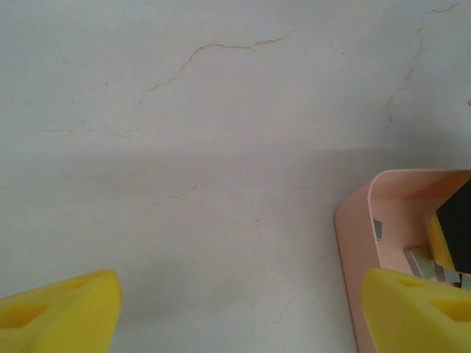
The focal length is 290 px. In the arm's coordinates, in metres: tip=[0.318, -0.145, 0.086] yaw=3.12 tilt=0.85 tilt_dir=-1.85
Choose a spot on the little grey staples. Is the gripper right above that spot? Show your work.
Little grey staples: pixel (419, 260)
Where the gripper would land: (205, 285)
Error right in the image ≈ 0.139 m
Error up in the image ≈ 0.014 m
Image right, in the arm's axes = (cos(yaw), sin(yaw)) = (cos(3.12), sin(3.12)) = (-1.000, 0.022)
Image up, in the arm's axes = (-sin(yaw), cos(yaw)) = (-0.022, -1.000)
Move = error right · image right + error up · image up = 0.139 · (-1.000, 0.022) + 0.014 · (-0.022, -1.000) = (-0.139, -0.011) m
New position = tip + move = (0.318, -0.145) + (-0.139, -0.011) = (0.179, -0.156) m
Length of the move = √((-0.139)² + (-0.011)²) = 0.139 m
Lined up (within 0.02 m)? 0.139 ≥ 0.02, so no
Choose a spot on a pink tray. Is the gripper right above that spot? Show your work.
Pink tray: pixel (353, 221)
Where the gripper would land: (205, 285)
Error right in the image ≈ 0.078 m
Error up in the image ≈ 0.034 m
Image right, in the arm's axes = (cos(yaw), sin(yaw)) = (cos(3.12), sin(3.12)) = (-1.000, 0.022)
Image up, in the arm's axes = (-sin(yaw), cos(yaw)) = (-0.022, -1.000)
Move = error right · image right + error up · image up = 0.078 · (-1.000, 0.022) + 0.034 · (-0.022, -1.000) = (-0.079, -0.032) m
New position = tip + move = (0.318, -0.145) + (-0.079, -0.032) = (0.239, -0.177) m
Length of the move = √((-0.079)² + (-0.032)²) = 0.085 m
Lined up (within 0.02 m)? 0.085 ≥ 0.02, so no
